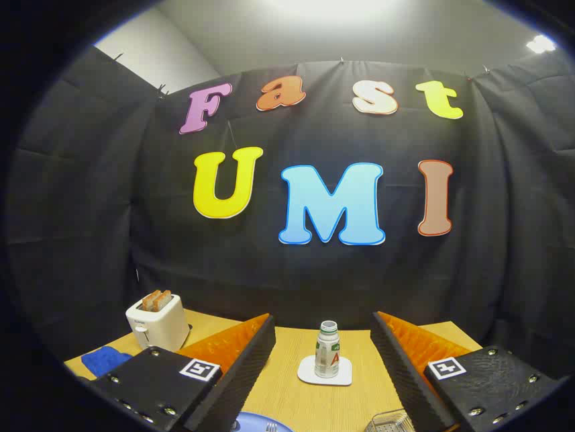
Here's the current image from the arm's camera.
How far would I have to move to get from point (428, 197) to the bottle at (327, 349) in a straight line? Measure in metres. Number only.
0.610
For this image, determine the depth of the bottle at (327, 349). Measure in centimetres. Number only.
40.0
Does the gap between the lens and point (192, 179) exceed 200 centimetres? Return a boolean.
false
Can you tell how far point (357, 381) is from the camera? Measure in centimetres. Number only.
36.9
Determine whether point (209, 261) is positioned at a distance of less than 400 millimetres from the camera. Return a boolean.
false
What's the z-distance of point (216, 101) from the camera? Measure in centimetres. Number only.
84.5
